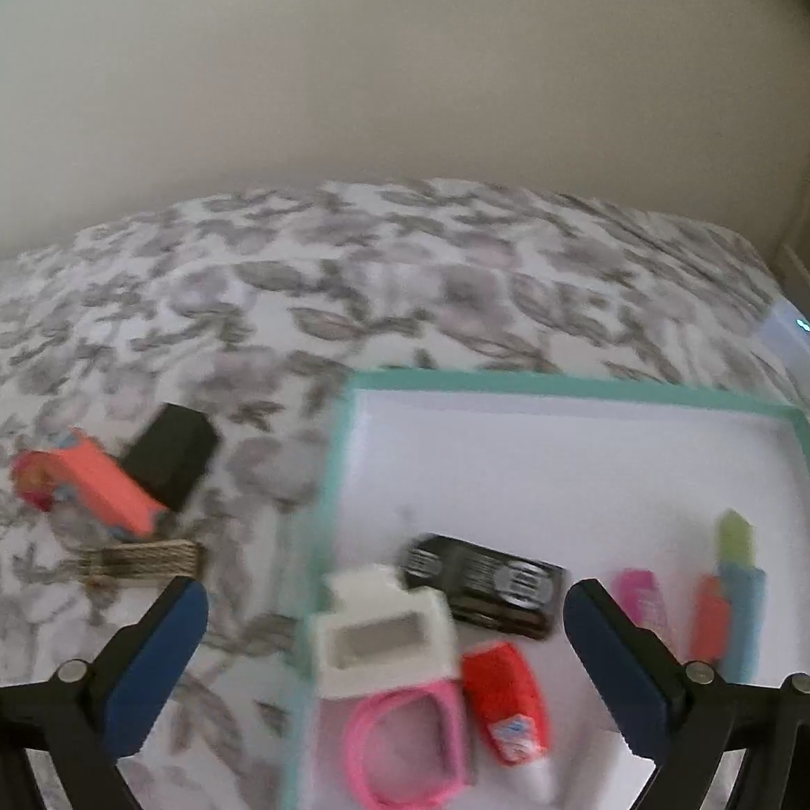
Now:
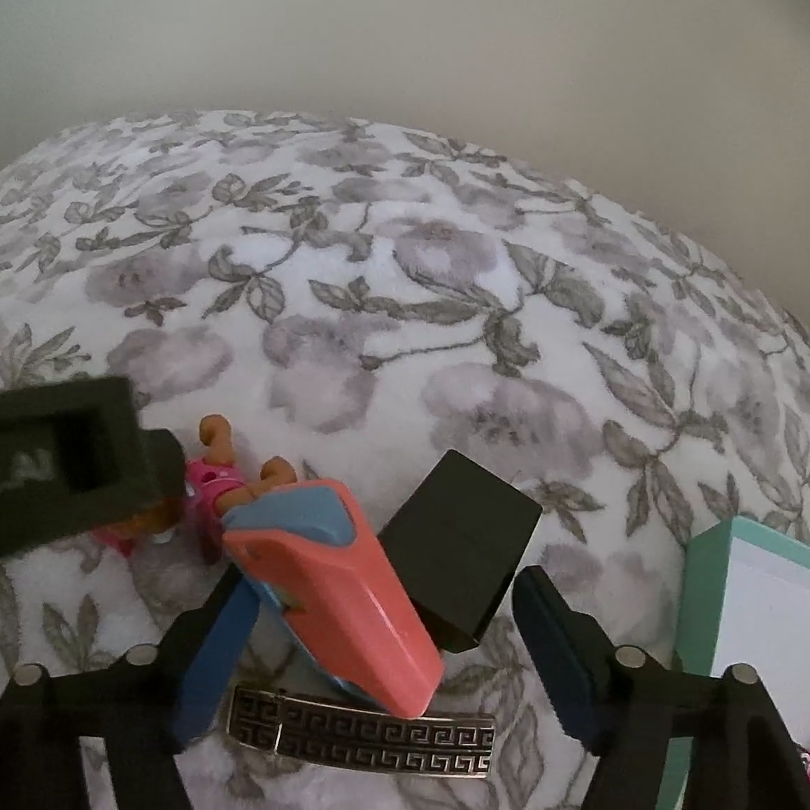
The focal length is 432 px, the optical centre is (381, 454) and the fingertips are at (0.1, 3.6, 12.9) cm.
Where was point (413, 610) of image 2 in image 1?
[131, 481]
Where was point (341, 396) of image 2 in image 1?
[138, 398]
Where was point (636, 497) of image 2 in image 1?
[313, 392]
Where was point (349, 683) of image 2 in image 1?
[121, 530]
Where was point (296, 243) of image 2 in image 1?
[117, 321]
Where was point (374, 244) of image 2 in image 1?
[159, 304]
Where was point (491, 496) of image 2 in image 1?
[179, 419]
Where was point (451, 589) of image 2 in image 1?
[151, 467]
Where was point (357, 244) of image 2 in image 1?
[148, 308]
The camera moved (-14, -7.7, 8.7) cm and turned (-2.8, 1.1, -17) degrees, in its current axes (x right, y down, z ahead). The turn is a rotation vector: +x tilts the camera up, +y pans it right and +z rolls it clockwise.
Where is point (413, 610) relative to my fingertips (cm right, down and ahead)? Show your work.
Match in image 1: (131, 481)
Lens distortion: too large to triangulate
Depth ≈ 10.1 cm
Right of the camera ≈ 0.8 cm
Down from the camera ≈ 3.8 cm
From the fingertips = (right, down, depth) - fingertips = (0.8, 3.8, 10.1) - (0.1, 3.6, 12.9) = (0.7, 0.2, -2.8) cm
Between the fingers? maybe
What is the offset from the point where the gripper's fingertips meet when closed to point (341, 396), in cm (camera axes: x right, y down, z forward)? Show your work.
Match in image 1: (138, 398)
Lens distortion: too large to triangulate
Depth ≈ 17.5 cm
Right of the camera = (x - centre x) · depth / focal length = (341 - 381) · 17.5 / 432 = -1.6 cm
Down from the camera = (y - centre y) · depth / focal length = (396 - 454) · 17.5 / 432 = -2.3 cm
From the fingertips = (right, down, depth) - fingertips = (-1.6, -2.3, 17.5) - (0.1, 3.6, 12.9) = (-1.7, -5.9, 4.6) cm
Between the fingers? no
